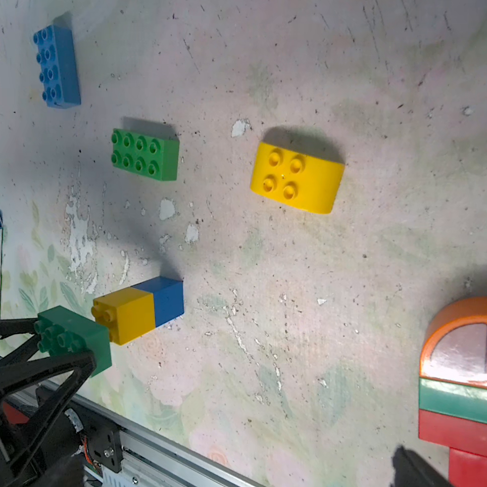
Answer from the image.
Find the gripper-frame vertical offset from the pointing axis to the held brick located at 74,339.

down 57 mm

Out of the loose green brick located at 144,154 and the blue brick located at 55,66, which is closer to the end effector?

the loose green brick

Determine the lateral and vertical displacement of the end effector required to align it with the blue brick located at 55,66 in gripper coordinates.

left 177 mm / up 107 mm

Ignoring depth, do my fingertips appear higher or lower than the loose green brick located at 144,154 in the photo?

lower

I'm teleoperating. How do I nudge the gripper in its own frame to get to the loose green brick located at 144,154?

left 76 mm / up 41 mm / forward 244 mm

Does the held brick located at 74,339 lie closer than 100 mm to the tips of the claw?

no

